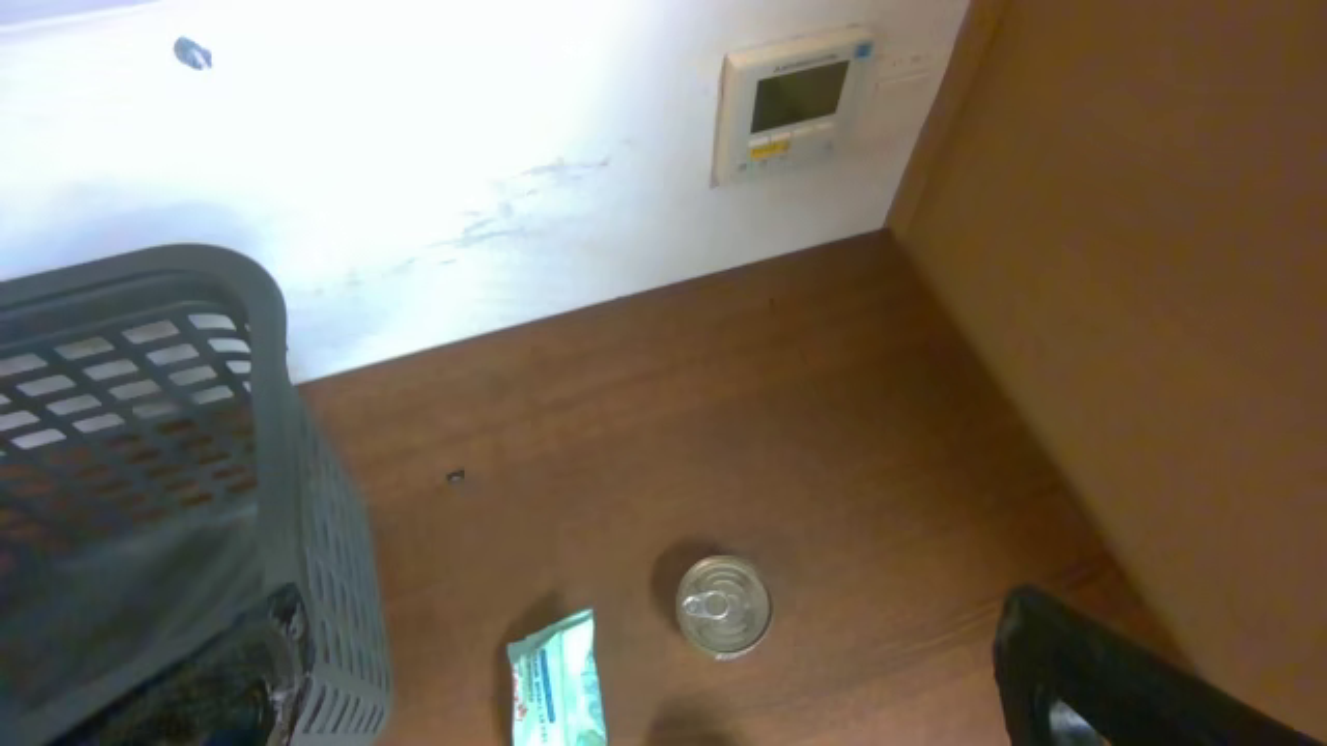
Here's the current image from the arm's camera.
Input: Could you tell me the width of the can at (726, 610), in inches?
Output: about 2.9 inches
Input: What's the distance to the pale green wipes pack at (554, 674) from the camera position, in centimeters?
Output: about 48.7 centimeters
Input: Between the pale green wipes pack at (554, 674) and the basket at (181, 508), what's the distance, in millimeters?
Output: about 333 millimeters
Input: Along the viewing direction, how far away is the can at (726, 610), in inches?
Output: about 20.6 inches
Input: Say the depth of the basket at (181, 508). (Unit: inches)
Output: about 21.2 inches
